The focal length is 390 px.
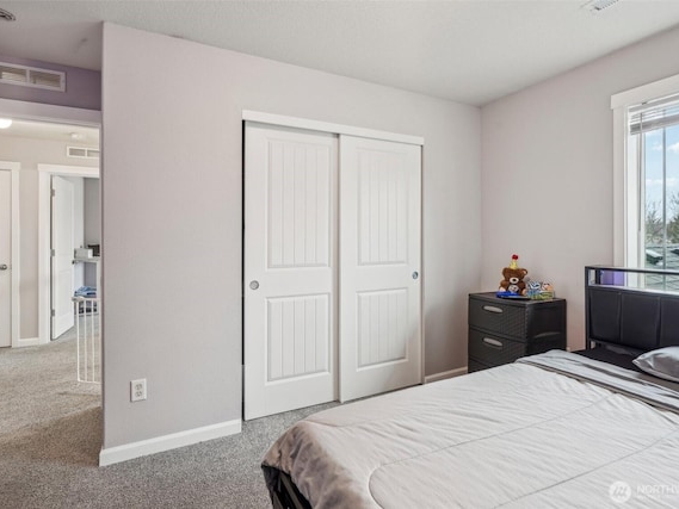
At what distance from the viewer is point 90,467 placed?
2098 millimetres

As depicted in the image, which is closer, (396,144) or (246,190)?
(246,190)

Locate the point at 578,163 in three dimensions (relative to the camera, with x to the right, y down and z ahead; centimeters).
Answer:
(171, -65, 278)

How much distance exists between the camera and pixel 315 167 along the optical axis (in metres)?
2.83

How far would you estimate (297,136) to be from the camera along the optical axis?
276cm

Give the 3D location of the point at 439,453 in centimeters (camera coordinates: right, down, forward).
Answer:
(30, 59, 114)

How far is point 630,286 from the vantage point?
8.20 feet

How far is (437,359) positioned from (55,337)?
452cm

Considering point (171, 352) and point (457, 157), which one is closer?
point (171, 352)

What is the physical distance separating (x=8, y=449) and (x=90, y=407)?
0.61 meters

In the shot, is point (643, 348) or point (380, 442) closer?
point (380, 442)

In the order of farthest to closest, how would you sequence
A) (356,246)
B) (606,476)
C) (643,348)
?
(356,246) > (643,348) > (606,476)

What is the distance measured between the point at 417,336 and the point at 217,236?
1.86 metres

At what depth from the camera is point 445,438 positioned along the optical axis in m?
1.22

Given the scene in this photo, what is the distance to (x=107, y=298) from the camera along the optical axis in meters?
2.16

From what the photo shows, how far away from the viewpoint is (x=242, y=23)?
7.18 feet

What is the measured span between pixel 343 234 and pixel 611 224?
1814mm

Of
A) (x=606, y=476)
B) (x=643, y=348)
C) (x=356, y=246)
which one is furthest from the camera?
(x=356, y=246)

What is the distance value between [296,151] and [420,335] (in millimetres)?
1838

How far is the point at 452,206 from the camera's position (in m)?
3.44

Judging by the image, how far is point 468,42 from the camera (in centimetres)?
240

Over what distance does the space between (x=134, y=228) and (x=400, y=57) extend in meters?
2.02

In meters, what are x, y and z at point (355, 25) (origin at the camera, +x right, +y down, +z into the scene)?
(0.09, -1.31, 2.21)
